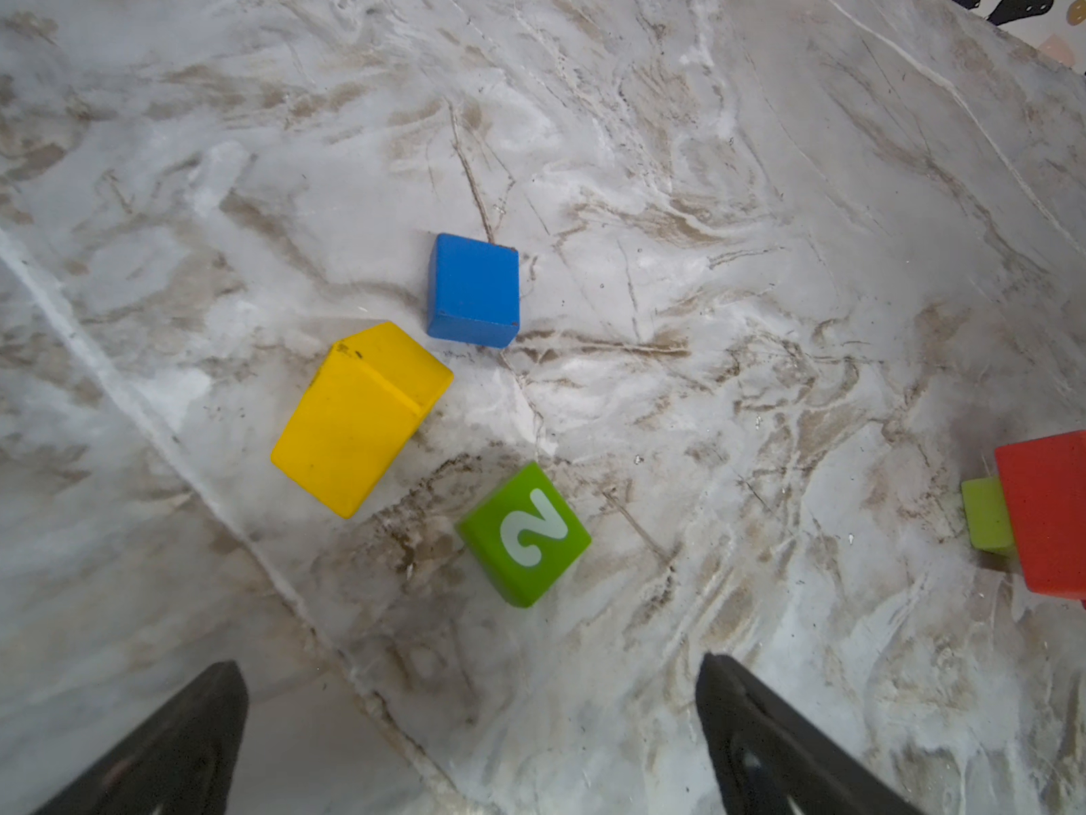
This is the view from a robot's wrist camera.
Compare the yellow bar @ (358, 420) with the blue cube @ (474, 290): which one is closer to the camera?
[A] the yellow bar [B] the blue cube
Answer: [A] the yellow bar
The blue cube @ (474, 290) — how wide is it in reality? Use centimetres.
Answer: 3.1 cm.
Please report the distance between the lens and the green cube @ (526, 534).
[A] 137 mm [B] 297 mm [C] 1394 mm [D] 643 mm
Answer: [A] 137 mm
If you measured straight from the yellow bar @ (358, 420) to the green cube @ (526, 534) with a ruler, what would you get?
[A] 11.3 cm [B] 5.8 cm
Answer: [B] 5.8 cm
